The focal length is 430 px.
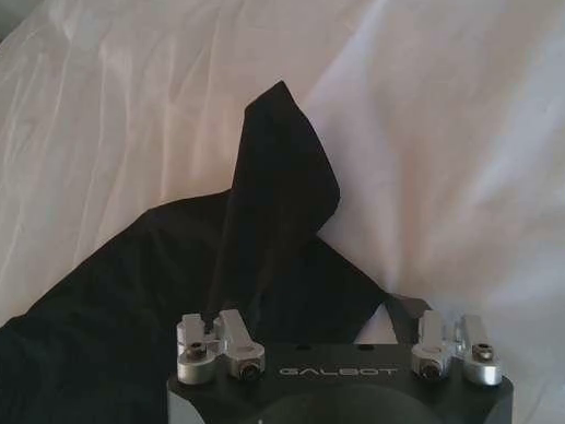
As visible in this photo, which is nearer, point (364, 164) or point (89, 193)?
point (364, 164)

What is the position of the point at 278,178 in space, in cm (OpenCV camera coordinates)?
(-0.3, -2.1, 27.2)

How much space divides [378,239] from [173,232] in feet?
0.555

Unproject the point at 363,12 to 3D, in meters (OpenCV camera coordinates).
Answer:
(0.060, -0.149, 0.315)

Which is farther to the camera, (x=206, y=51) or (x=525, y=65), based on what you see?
(x=206, y=51)

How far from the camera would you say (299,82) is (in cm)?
31.8

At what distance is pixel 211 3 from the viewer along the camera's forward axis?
0.490 m

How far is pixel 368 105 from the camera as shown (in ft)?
0.895

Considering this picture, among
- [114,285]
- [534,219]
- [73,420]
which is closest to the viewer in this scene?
[534,219]

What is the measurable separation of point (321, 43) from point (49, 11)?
996 millimetres

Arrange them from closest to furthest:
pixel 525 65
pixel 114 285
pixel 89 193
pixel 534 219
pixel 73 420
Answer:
pixel 534 219, pixel 525 65, pixel 73 420, pixel 114 285, pixel 89 193

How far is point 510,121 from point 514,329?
0.105m

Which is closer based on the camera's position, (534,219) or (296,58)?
(534,219)

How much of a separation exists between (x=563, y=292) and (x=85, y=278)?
344mm

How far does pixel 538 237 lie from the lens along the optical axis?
0.184 metres

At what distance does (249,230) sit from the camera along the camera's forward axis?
0.267 m

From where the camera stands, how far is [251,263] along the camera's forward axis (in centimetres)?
26.1

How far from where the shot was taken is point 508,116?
215 mm

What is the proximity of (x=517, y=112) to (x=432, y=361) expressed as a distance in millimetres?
155

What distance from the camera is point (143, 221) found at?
1.177ft

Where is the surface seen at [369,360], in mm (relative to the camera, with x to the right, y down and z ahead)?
(27, 45, 129)

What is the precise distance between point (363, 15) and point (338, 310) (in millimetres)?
219

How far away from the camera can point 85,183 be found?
47.7cm
